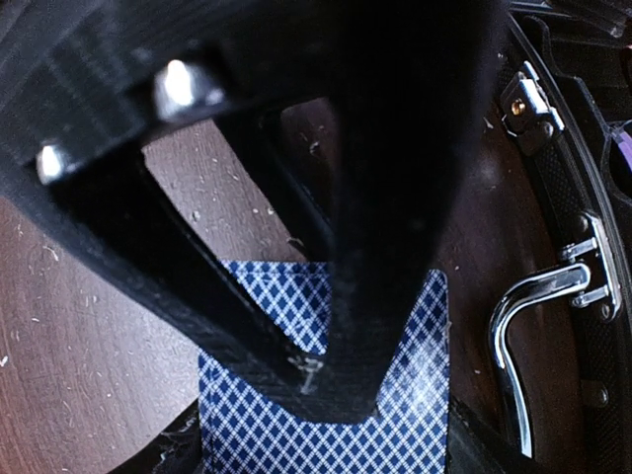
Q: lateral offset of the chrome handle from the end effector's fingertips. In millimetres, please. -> 70 to the right
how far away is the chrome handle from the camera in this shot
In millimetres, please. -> 79
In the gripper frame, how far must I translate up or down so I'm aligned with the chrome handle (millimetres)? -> 43 up
